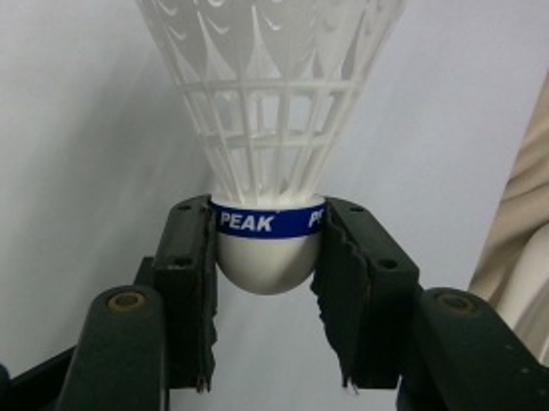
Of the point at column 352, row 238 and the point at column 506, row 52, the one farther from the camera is the point at column 506, row 52.
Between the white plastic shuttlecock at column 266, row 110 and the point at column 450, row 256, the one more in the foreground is the white plastic shuttlecock at column 266, row 110.
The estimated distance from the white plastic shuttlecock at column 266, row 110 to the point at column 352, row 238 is 3.0 centimeters.
